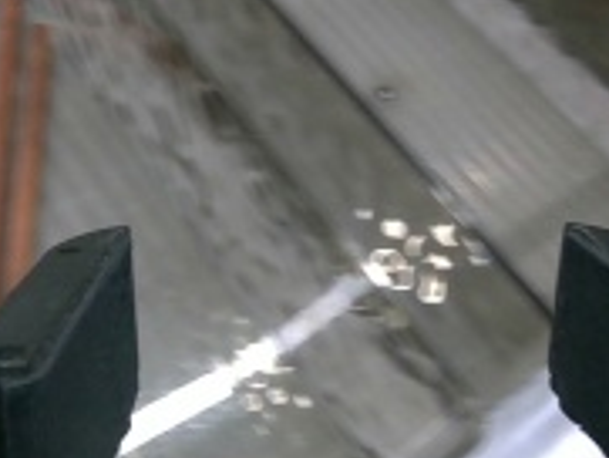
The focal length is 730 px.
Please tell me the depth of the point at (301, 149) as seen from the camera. 249 millimeters
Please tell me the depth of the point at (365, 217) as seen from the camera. 236 millimeters
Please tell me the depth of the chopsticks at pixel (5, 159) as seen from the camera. 256 millimeters
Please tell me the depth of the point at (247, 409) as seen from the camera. 233 millimeters
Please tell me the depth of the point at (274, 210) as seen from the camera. 207 millimeters
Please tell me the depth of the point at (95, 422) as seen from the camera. 82 millimeters
